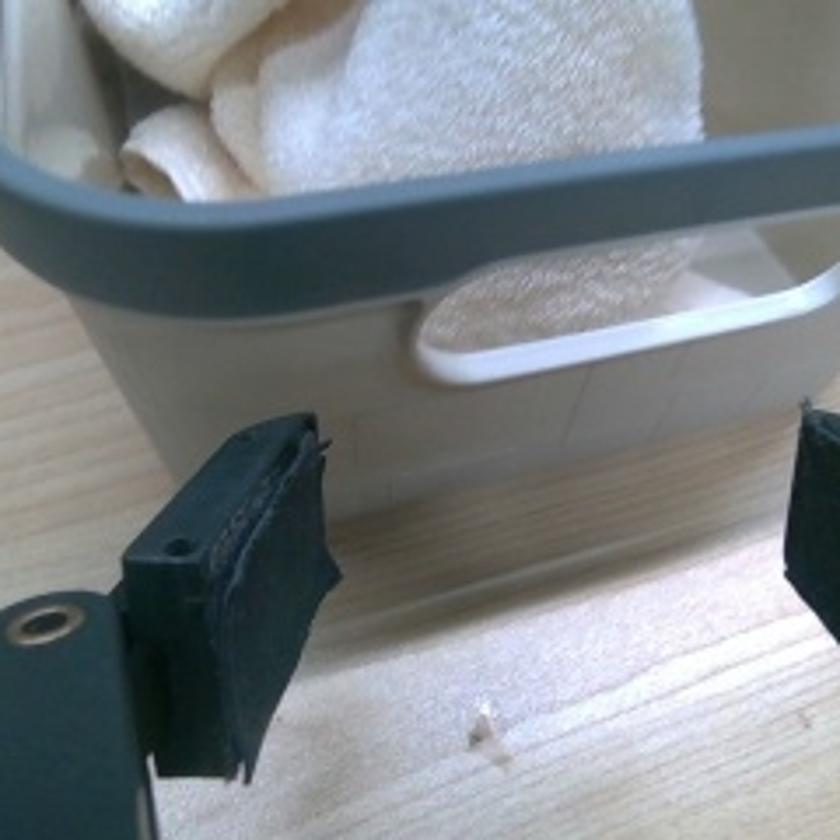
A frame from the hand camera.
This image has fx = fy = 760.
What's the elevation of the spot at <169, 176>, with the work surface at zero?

33 mm

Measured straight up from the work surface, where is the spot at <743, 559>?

0 mm

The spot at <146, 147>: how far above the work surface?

35 mm

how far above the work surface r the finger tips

54 mm

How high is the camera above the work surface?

148 mm

